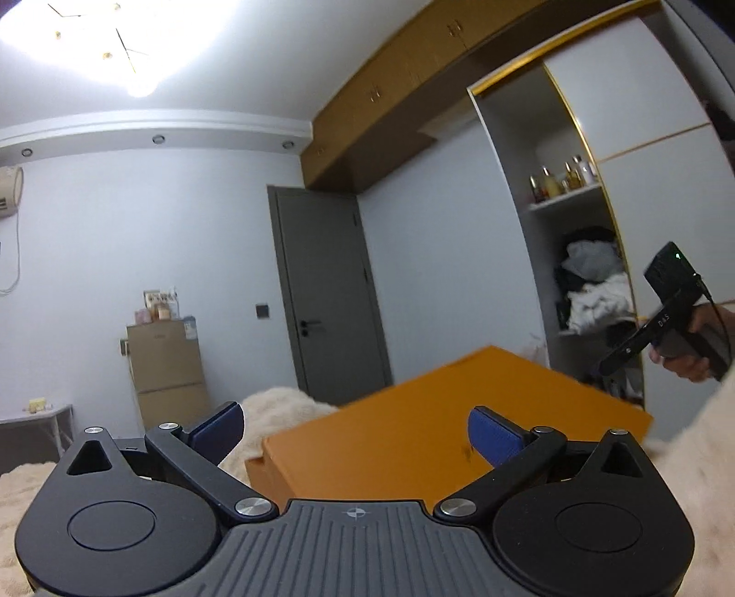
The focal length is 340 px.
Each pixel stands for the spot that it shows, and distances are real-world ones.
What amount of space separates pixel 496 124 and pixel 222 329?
78.33 inches

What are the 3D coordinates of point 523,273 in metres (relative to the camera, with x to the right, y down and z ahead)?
(0.887, -0.242, 1.653)

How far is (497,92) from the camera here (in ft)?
4.611

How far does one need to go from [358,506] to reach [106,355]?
2.233 meters

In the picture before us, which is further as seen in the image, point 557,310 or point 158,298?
point 158,298

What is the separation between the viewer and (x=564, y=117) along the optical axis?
1328mm

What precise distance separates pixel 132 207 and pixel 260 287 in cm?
111.1

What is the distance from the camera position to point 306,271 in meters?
2.421

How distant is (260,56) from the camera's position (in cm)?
172.3

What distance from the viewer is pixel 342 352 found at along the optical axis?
2.455 metres

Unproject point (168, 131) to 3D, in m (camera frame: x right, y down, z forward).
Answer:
(-1.390, -1.381, 1.932)

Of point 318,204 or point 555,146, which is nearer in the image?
point 555,146

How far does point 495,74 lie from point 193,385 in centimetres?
223.5

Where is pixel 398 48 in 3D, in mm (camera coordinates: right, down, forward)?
(255, -1712, 1629)

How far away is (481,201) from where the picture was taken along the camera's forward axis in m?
1.825

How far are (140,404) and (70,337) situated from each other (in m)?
0.781

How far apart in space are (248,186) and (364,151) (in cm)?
90.3

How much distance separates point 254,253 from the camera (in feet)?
7.423

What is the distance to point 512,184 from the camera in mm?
1298

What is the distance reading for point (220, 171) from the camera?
87.91 inches

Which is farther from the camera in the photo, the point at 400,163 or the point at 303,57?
the point at 400,163
